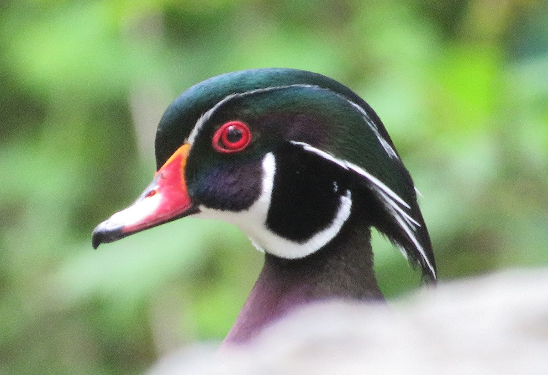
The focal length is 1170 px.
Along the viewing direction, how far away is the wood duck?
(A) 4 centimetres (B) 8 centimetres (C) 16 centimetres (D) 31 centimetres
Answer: D
